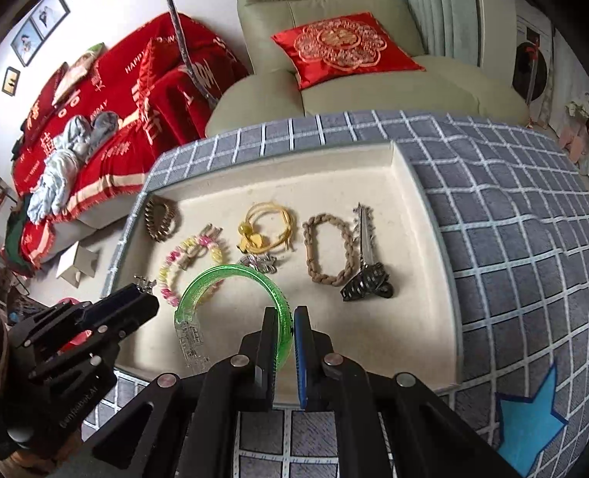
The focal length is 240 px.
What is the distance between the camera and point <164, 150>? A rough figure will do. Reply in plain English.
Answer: It's 68 centimeters away.
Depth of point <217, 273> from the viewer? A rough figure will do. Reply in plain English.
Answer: 13 centimeters.
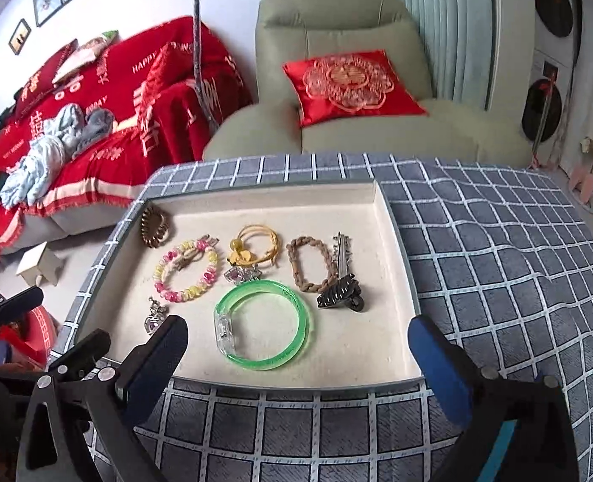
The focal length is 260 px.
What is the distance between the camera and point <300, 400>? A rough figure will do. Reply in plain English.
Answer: It's 16 centimeters away.
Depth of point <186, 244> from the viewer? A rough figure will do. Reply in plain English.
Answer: 26 centimeters.
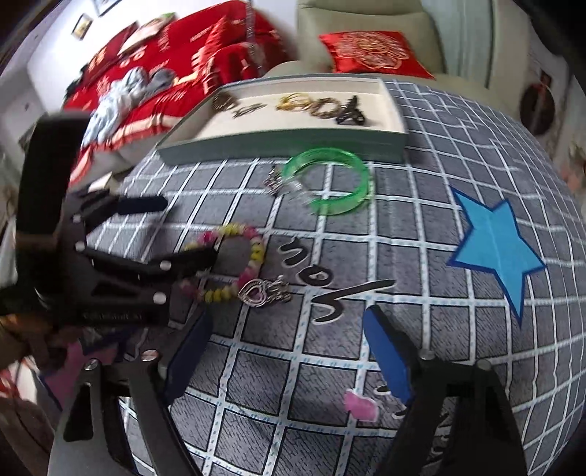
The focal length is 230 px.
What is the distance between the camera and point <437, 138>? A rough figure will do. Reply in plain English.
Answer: It's 21 centimeters away.
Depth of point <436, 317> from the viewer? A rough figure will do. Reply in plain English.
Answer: 12 centimeters.
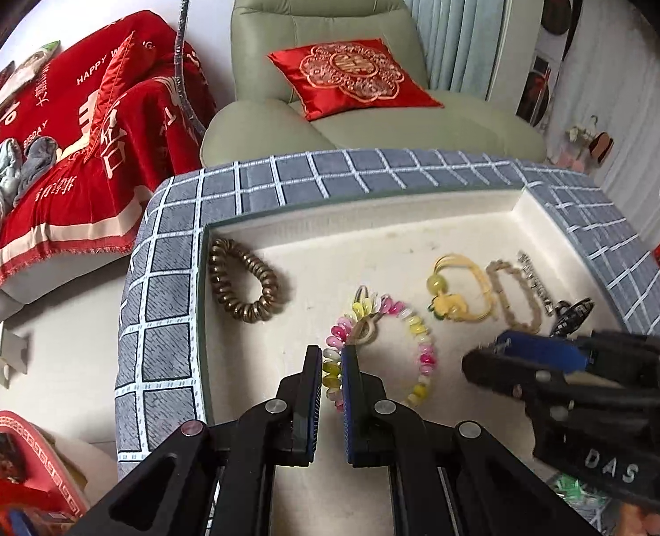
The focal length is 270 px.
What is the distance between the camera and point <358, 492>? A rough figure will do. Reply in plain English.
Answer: It's 10 centimeters away.
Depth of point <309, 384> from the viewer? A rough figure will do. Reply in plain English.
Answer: 9 centimeters.
